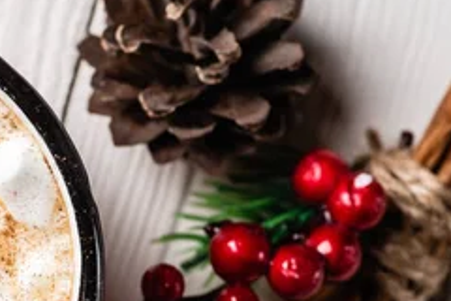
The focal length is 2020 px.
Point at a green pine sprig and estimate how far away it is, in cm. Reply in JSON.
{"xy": [245, 209], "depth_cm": 38.0}
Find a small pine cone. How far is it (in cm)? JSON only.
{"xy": [200, 61], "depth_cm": 36.4}
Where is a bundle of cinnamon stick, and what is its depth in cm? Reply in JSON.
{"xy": [369, 300], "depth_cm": 38.2}
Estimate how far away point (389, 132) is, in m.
0.387
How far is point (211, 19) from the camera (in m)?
0.368
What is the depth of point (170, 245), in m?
0.387
